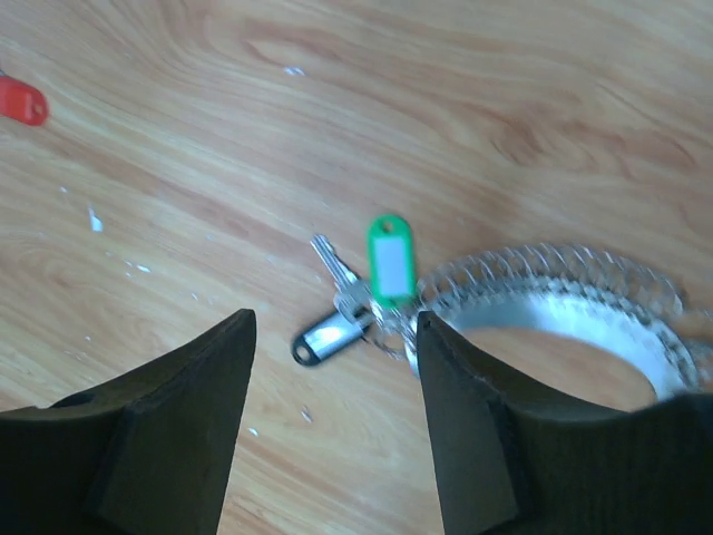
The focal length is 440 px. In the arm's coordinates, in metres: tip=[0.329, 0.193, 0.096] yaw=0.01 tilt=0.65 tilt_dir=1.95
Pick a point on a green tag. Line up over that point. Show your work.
Green tag: pixel (390, 259)
Where the gripper would land: (381, 264)
Gap right in the image ≈ 0.005 m
Gap up in the image ≈ 0.004 m
Image right, in the arm's axes = (cos(yaw), sin(yaw)) = (cos(0.01), sin(0.01)) = (1.000, 0.010)
Image up, in the arm's axes = (-sin(yaw), cos(yaw)) = (-0.010, 1.000)
Move = gap right * image right + gap up * image up = 0.005 * (1.000, 0.010) + 0.004 * (-0.010, 1.000) = (0.005, 0.004) m
New position = tip + move = (0.329, 0.193) + (0.005, 0.004) = (0.334, 0.197) m
Length of the move = sqrt(0.005^2 + 0.004^2) = 0.006 m
Lined up before the move (within 0.02 m)? 0.006 < 0.02, so yes
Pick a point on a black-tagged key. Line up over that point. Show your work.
Black-tagged key: pixel (323, 340)
Where the gripper would land: (381, 264)
Gap right in the image ≈ -0.030 m
Gap up in the image ≈ -0.045 m
Image right, in the arm's axes = (cos(yaw), sin(yaw)) = (cos(0.01), sin(0.01)) = (1.000, 0.010)
Image up, in the arm's axes = (-sin(yaw), cos(yaw)) = (-0.010, 1.000)
Move = gap right * image right + gap up * image up = -0.030 * (1.000, 0.010) + (-0.045) * (-0.010, 1.000) = (-0.030, -0.045) m
New position = tip + move = (0.329, 0.193) + (-0.030, -0.045) = (0.299, 0.148) m
Length of the move = sqrt((-0.030)^2 + (-0.045)^2) = 0.054 m
Lined up before the move (within 0.02 m)? 0.054 >= 0.02, so no
